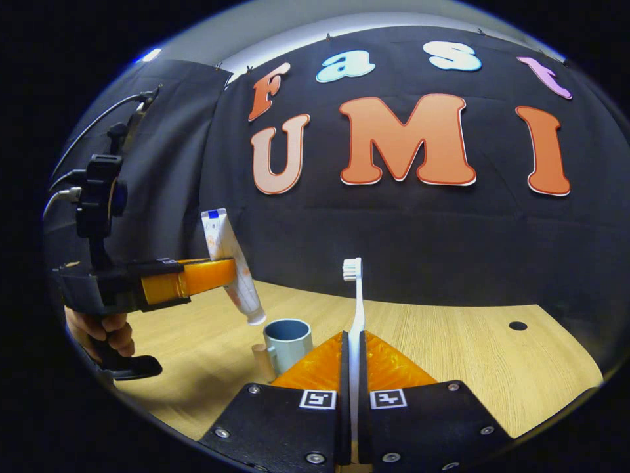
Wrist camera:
<question>How distant is the desktop at pixel 453,355 from the blue cup at pixel 288,341?
a: 284 mm
b: 146 mm
c: 552 mm</question>
<answer>a</answer>
<question>If I drew a straight line from the point at 395,391 to the point at 320,387, how long would it be?
a: 34 mm
b: 354 mm
c: 163 mm
d: 75 mm</question>
<answer>a</answer>
<question>The blue cup at pixel 288,341 and the point at 407,103: which is further from the camera?
a: the blue cup at pixel 288,341
b: the point at 407,103</question>
<answer>b</answer>
